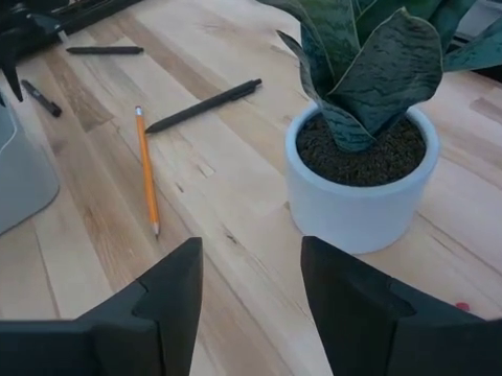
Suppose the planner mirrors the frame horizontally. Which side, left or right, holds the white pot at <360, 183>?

left

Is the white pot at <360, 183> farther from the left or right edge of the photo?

left

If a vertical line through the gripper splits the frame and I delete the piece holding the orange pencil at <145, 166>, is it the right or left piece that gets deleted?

left

